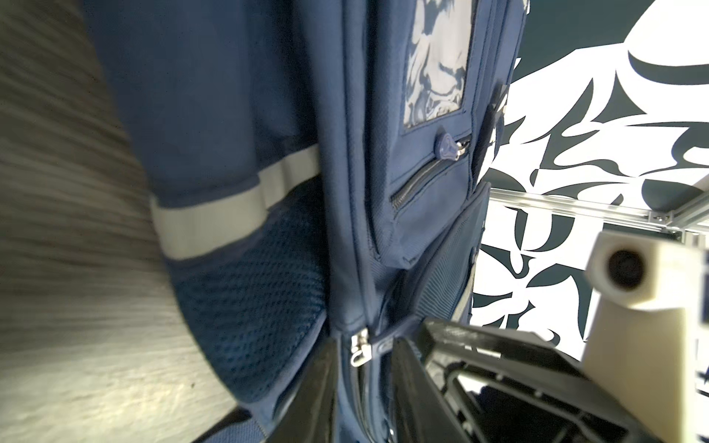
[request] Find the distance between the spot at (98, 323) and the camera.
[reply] 7.5 centimeters
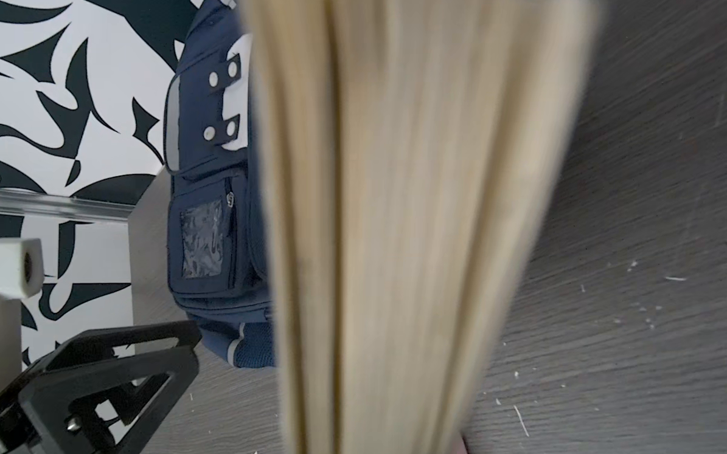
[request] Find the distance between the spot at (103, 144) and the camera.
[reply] 70.8 centimeters
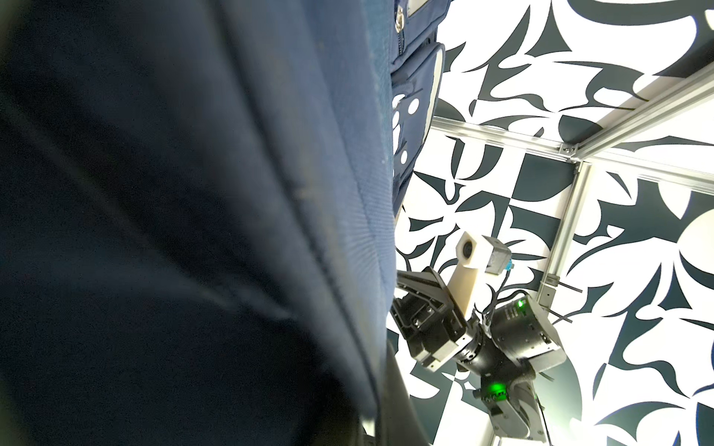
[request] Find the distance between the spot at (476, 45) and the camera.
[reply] 44.4 centimeters
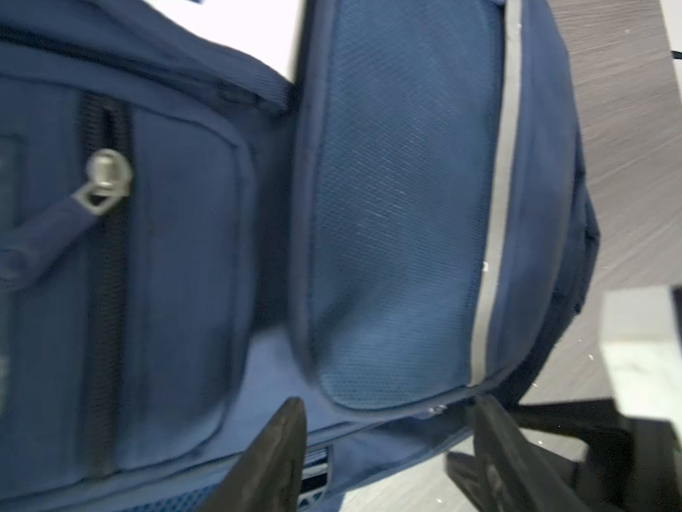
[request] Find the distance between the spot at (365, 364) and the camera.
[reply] 13.1 centimeters
